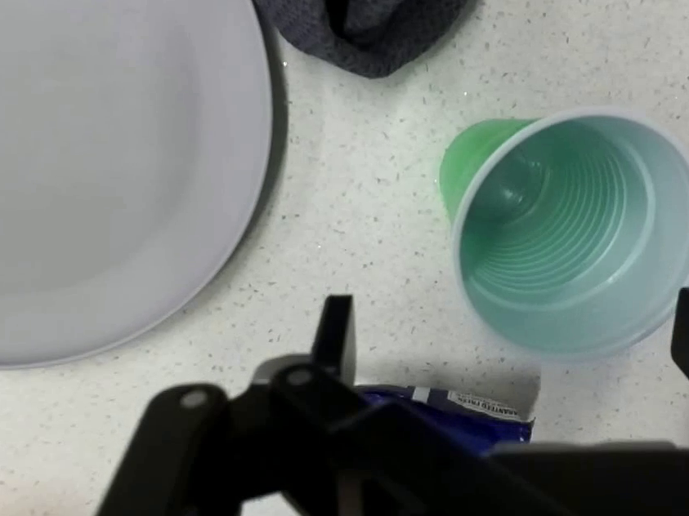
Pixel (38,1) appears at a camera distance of 27.0cm.
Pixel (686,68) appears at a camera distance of 29.1cm.
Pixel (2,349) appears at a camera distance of 31.6cm.
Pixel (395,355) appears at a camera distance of 34.1cm.
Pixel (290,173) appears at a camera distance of 30.3cm.
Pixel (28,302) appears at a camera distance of 31.5cm.
